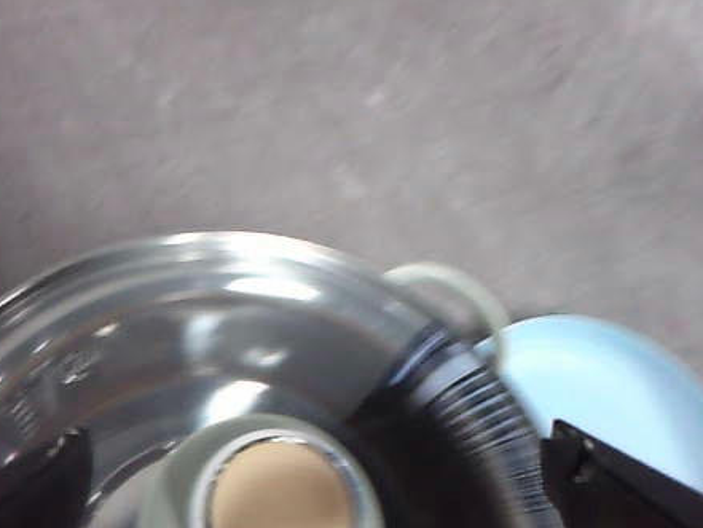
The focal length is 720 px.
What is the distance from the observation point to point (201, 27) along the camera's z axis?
550 mm

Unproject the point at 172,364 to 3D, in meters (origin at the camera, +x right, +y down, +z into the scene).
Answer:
(-0.075, 0.042, 0.299)

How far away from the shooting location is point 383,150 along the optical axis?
534 mm

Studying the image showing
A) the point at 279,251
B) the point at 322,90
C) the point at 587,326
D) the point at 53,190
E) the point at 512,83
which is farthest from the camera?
the point at 512,83

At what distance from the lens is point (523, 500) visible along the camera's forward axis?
279 mm

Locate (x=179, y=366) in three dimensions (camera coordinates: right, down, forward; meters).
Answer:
(-0.073, 0.043, 0.301)

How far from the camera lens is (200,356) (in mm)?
302

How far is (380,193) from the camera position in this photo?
20.16 inches

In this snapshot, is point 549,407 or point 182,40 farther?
point 182,40

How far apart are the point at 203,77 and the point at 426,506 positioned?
1.148 feet

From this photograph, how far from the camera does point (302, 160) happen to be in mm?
508

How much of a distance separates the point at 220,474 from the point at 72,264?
118 millimetres

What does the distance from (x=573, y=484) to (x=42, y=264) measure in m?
0.366

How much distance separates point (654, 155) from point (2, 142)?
1.616 ft

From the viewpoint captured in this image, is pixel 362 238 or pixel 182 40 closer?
pixel 362 238

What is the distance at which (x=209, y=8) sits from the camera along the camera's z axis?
1.848 feet

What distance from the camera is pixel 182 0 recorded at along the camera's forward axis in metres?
0.560

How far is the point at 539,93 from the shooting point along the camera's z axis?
0.615 meters

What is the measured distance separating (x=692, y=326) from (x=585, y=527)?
1.507ft

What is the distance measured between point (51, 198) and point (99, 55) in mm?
128

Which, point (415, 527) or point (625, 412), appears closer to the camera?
point (415, 527)

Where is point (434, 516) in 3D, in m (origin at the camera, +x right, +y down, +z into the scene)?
(0.035, 0.108, 0.307)

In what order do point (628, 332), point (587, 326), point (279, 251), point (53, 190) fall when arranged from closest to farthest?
point (279, 251)
point (53, 190)
point (587, 326)
point (628, 332)
